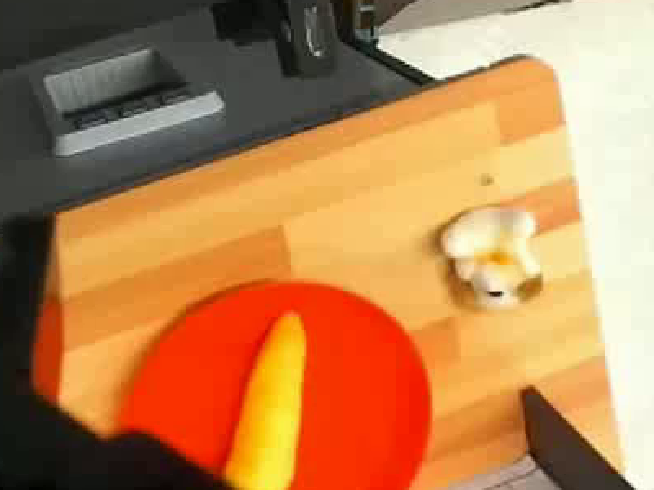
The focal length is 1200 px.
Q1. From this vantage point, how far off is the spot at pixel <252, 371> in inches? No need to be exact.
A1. ~26 inches

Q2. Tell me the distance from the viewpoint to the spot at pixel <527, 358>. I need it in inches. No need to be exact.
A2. ~29 inches

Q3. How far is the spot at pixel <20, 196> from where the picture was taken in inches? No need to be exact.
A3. ~26 inches

